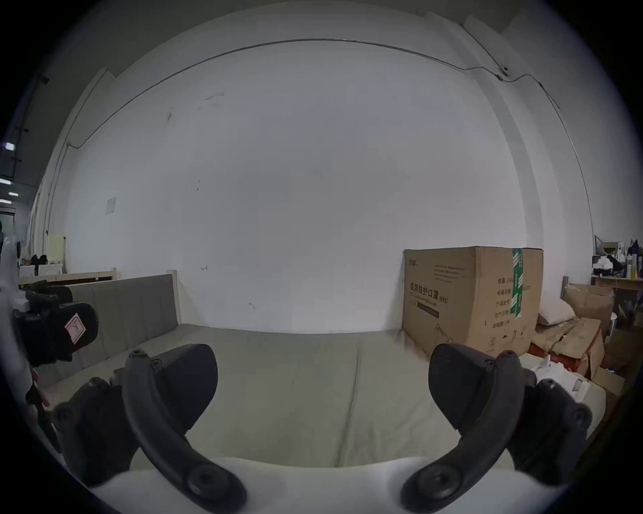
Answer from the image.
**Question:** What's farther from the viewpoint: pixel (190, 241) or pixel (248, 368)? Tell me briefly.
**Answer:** Pixel (190, 241), by depth.

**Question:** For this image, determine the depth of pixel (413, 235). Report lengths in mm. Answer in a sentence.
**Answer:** Pixel (413, 235) sits about 1072 millimetres away.

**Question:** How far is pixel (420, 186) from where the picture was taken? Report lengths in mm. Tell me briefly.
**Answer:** Close to 1061 millimetres.

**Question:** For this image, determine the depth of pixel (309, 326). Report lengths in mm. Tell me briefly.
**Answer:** Roughly 1085 millimetres.

